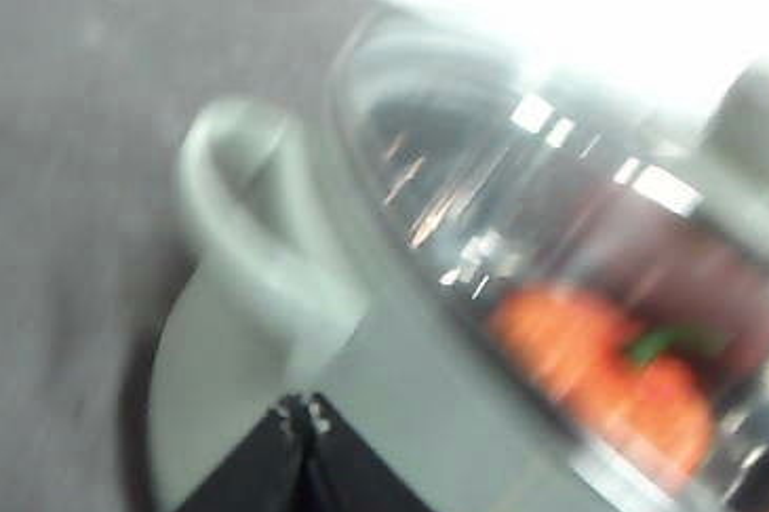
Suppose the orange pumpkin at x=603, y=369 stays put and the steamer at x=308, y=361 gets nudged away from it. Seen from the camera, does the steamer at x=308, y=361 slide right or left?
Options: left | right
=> left
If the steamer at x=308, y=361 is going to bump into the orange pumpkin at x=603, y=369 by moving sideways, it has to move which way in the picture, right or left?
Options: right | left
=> right
